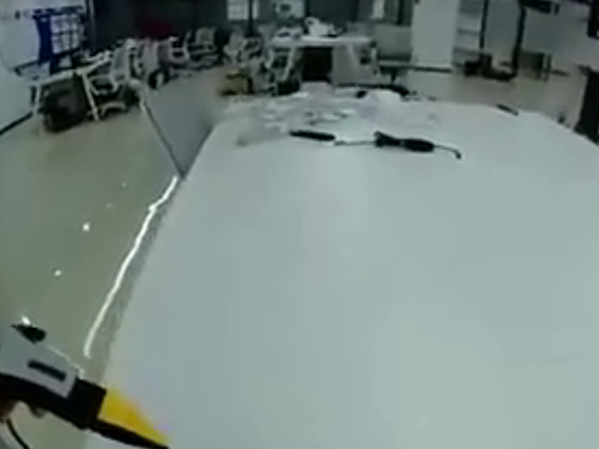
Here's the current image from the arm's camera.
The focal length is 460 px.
Input: I'd like the distance from the camera to the spot at (131, 371).
Output: 0.4 m
Input: I need to know: is the spot at (511, 31) nearer the camera than the spot at (491, 343) is? (yes/no)
Output: No
Input: The spot at (79, 18) — depth?
Output: 5.9 m
Input: If I'm looking through this camera, how far away is the spot at (443, 72)?
Output: 5.6 m
Input: Please give distance of the spot at (131, 371) from the spot at (491, 343).
Output: 0.4 m
